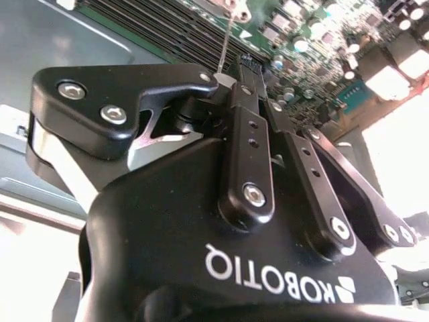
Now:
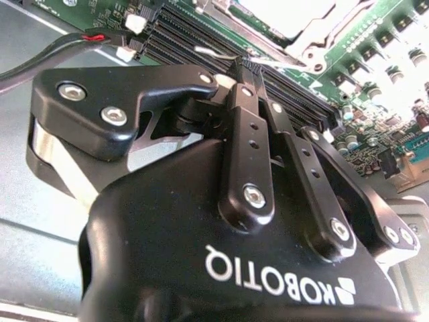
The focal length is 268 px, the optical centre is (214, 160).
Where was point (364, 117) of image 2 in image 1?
[296, 67]
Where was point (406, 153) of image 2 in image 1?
[341, 106]
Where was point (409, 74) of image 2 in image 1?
[325, 20]
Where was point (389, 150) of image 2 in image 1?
[325, 103]
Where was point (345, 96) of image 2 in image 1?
[274, 46]
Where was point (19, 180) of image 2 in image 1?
out of view
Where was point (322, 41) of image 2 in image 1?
out of view
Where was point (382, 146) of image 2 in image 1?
[318, 99]
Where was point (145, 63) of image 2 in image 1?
[91, 16]
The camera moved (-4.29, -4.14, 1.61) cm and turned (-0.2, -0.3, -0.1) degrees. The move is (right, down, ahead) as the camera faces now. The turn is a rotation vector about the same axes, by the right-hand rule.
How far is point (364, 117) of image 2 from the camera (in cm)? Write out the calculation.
Same point in image 1: (296, 67)
Lens distortion: small
Corrected for the turn = (296, 67) rotated by (0.2, 0.3, 0.1) degrees = (298, 66)
Parallax in x = 298 - 364 = -66 px
Pixels from centre = 298 - 214 = 84 px
Depth = (focal length · move right - pixels from centre · move ahead) / parallax = (268 · (-4.29) - 84 · 1.61) / (-66) = (-1149.72 - 135.24) / (-66) = -1284.96 / (-66) = 19.5 cm
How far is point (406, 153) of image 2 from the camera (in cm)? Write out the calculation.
Same point in image 1: (341, 106)
Lens distortion: small
Corrected for the turn = (341, 106) rotated by (0.2, 0.3, 0.1) degrees = (343, 105)
Parallax in x = 343 - 406 = -63 px
Pixels from centre = 343 - 214 = 129 px
Depth = (focal length · move right - pixels from centre · move ahead) / parallax = (268 · (-4.29) - 129 · 1.61) / (-63) = (-1149.72 - 207.69) / (-63) = -1357.41 / (-63) = 21.5 cm
